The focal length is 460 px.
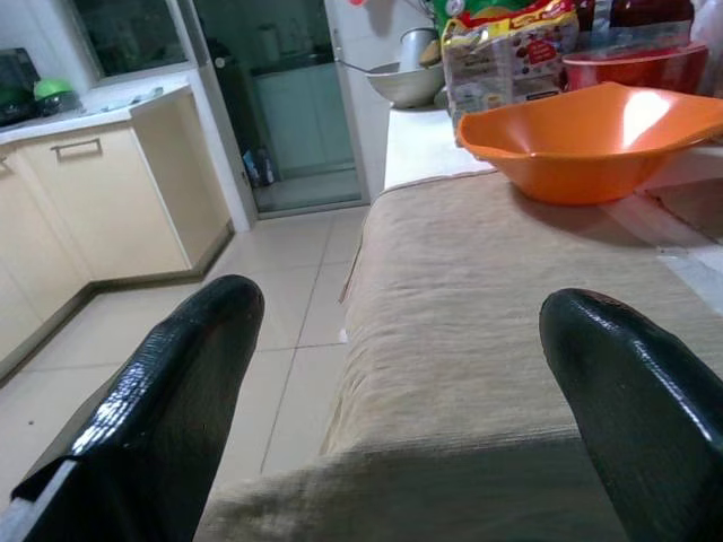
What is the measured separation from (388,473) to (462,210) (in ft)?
0.799

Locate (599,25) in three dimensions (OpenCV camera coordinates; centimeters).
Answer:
(26.4, -27.7, 51.1)

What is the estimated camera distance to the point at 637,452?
0.071m

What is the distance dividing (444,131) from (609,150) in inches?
9.76

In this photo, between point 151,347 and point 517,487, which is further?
point 517,487

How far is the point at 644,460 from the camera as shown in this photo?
69mm

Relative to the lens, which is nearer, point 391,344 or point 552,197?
point 391,344

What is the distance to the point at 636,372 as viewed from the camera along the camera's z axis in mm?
71

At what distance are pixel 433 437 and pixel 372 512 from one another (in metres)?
0.047

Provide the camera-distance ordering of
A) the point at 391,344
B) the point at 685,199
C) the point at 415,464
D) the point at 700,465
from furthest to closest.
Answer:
the point at 685,199, the point at 391,344, the point at 415,464, the point at 700,465

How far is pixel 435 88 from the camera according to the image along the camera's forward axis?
2.447 feet

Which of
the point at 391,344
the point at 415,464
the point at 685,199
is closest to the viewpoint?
the point at 415,464

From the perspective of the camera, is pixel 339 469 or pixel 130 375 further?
pixel 339 469

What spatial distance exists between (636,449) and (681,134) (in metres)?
0.368

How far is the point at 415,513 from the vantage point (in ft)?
0.665

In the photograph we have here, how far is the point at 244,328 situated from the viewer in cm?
9.3

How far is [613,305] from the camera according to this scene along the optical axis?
0.276 ft

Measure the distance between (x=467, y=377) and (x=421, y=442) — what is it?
41mm

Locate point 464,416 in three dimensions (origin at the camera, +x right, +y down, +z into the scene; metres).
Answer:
(0.042, 0.062, 0.195)

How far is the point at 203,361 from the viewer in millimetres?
73

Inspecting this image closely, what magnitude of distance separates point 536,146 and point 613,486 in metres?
0.396

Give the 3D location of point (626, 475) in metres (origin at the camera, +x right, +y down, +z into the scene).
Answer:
(0.043, 0.034, 0.074)

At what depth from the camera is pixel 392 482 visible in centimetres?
19.3
